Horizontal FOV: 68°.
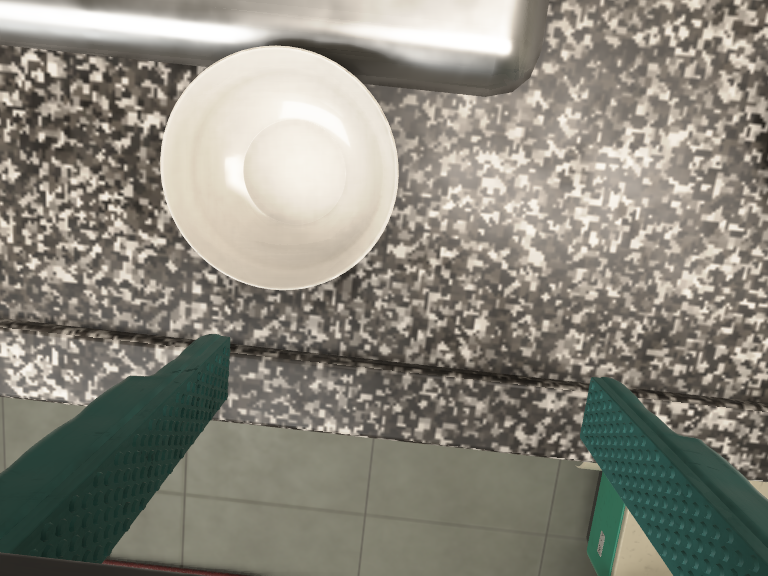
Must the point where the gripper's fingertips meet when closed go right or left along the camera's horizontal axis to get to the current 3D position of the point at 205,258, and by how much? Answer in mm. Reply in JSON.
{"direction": "left", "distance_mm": 101}

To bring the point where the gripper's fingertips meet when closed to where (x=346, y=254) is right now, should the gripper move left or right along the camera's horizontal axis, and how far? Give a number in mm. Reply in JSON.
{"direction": "left", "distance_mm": 29}

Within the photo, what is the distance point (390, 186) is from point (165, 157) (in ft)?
0.375

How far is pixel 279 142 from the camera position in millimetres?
323

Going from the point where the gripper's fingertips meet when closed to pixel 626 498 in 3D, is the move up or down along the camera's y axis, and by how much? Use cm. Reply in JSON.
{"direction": "down", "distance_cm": 2.5}

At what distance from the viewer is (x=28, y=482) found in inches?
4.11

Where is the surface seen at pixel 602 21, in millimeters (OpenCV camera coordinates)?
(120, -147, 312)

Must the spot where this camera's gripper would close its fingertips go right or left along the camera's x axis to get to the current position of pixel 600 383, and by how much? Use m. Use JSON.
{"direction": "right", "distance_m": 0.066}

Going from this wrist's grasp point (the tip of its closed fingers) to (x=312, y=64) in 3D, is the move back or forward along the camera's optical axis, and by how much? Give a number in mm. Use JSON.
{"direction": "forward", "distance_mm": 77}

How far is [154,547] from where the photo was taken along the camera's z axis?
4.717 feet

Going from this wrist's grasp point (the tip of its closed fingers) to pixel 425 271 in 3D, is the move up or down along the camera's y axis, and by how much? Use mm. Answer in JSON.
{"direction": "up", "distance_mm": 46}

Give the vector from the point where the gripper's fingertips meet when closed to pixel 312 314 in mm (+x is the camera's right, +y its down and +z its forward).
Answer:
(-52, -20, 145)

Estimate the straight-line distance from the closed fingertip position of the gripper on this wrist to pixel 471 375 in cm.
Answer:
15.0

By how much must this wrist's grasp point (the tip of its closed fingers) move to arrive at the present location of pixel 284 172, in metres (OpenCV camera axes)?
(-0.066, -0.102, 0.121)

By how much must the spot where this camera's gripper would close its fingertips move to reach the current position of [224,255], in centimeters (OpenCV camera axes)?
(-9.4, -5.3, 10.0)

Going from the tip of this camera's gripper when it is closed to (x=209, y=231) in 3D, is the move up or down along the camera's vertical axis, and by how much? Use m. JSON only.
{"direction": "up", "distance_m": 0.067}

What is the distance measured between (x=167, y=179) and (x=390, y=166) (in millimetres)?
114

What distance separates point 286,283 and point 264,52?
0.376ft

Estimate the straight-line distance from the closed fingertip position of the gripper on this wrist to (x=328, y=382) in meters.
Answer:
0.151

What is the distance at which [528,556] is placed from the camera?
141.2 centimetres
